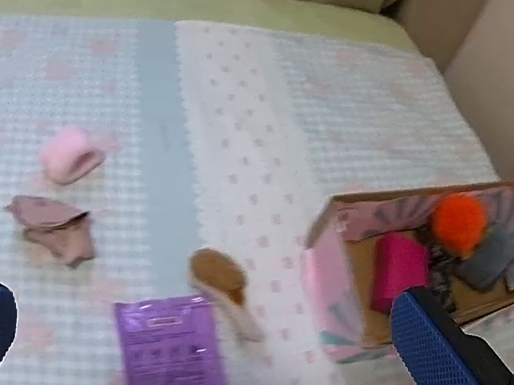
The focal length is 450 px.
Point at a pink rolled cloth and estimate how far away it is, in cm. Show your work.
Pixel: (71, 154)
Edge pixels: (43, 176), (92, 137)
Size in the image = √((92 − 43)² + (176 − 137)²) = 63 px
Physical size ≈ 8.4 cm
Depth = focal length × physical size / size in the image = 450 × 8.4 / 63 = 60.0 cm
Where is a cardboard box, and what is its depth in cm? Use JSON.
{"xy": [340, 297], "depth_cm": 45.7}
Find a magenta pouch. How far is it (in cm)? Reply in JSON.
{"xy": [399, 272], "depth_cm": 51.0}
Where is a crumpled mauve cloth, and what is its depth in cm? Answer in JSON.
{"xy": [54, 226], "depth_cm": 50.9}
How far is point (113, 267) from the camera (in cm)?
50.0
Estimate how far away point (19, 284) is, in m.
0.46
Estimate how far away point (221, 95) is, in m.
0.71
